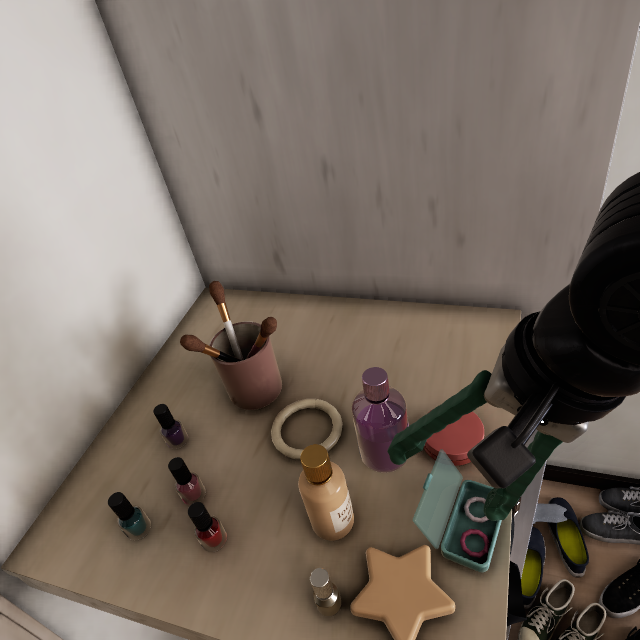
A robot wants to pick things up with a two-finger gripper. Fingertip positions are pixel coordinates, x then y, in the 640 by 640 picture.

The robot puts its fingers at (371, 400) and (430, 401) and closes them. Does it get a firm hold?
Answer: No

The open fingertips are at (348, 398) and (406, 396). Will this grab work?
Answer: Yes

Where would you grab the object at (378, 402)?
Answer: [[353, 400], [401, 395]]

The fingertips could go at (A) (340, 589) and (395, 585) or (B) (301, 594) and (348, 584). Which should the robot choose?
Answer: B

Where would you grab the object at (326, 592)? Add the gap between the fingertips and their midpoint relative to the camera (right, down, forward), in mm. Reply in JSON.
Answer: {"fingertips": [[304, 605], [346, 585]], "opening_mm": 38, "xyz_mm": [5, 231, 432]}

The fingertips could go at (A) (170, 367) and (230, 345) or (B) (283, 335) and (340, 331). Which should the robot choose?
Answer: A

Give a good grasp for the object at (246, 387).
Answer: [[245, 342], [295, 332]]

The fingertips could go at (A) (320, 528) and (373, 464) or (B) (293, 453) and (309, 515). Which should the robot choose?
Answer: B

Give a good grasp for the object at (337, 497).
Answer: [[294, 488], [348, 471]]

